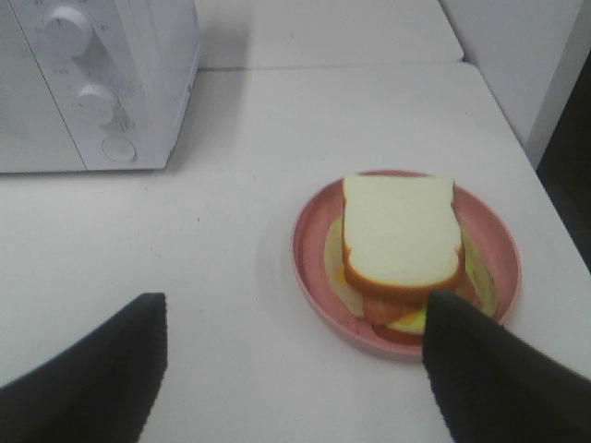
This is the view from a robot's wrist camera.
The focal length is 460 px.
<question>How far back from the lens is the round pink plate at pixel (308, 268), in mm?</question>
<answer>around 435 mm</answer>
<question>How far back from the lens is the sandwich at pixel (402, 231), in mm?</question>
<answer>around 406 mm</answer>
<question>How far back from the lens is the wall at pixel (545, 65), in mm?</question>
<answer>around 516 mm</answer>
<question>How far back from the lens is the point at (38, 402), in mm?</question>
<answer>around 70 mm</answer>
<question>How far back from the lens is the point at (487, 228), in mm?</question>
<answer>around 451 mm</answer>
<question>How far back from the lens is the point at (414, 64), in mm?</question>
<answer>around 717 mm</answer>
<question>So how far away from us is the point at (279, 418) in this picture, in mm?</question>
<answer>around 353 mm</answer>
